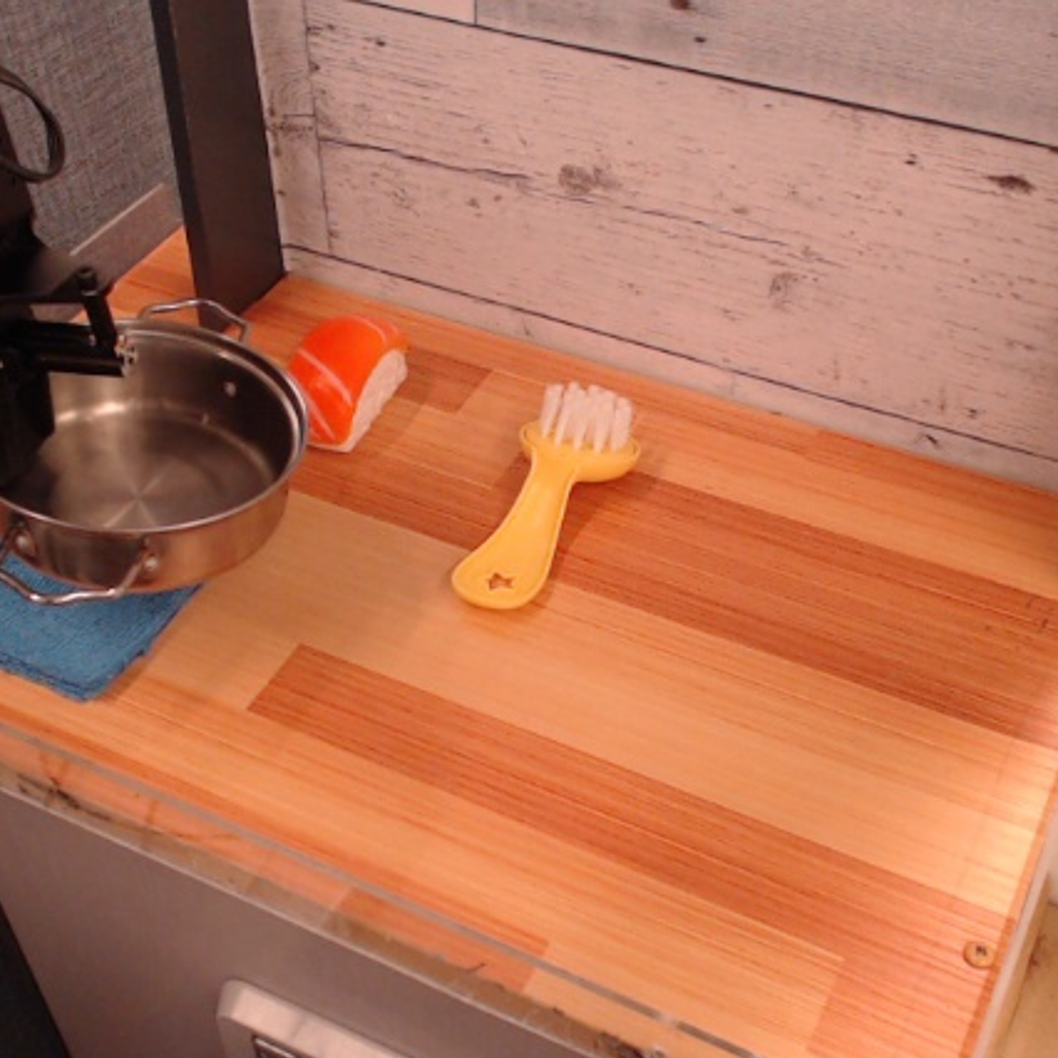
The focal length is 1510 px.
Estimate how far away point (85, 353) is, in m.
0.416
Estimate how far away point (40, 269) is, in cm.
41.0
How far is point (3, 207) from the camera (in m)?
0.420
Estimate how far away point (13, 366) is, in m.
0.424
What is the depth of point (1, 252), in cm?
41.8
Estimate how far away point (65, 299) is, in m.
0.402
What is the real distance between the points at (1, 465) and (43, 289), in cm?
6.6
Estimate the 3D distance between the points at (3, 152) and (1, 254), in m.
0.028
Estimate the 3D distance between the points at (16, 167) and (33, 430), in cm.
7.7
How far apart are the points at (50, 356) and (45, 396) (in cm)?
3.4
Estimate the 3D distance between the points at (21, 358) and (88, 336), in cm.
2.3
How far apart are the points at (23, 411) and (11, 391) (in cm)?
2.4
